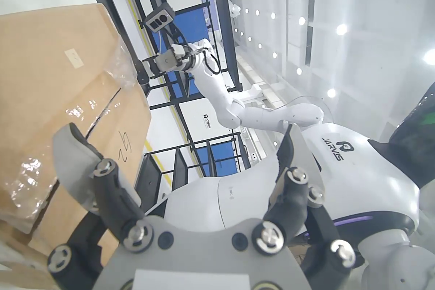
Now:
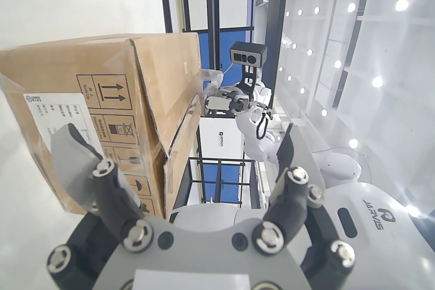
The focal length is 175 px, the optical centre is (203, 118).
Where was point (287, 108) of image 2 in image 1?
[265, 75]
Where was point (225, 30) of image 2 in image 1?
[183, 12]
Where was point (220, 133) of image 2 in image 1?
[205, 115]
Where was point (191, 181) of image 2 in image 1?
[187, 167]
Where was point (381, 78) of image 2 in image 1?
[345, 25]
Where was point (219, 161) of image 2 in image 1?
[207, 141]
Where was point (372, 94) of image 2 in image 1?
[338, 42]
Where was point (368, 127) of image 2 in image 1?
[341, 75]
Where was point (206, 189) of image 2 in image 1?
[205, 170]
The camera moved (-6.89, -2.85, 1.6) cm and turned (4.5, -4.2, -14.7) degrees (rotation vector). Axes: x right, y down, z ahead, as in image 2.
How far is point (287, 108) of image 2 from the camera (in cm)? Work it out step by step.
Same point in image 1: (265, 75)
Lens distortion: small
Corrected for the turn = (265, 75) rotated by (-4.5, 4.2, 14.7) degrees = (286, 107)
Shift in x = 286 - 287 = -1 px, too small to triangulate
Depth by eye ≈ 639.3 cm
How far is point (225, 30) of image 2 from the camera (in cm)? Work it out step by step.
Same point in image 1: (183, 12)
Lens distortion: small
Corrected for the turn = (183, 12) rotated by (-4.5, 4.2, 14.7) degrees = (221, 30)
Shift in x = 221 - 225 = -4 px, too small to triangulate
Depth by eye ≈ 280.9 cm
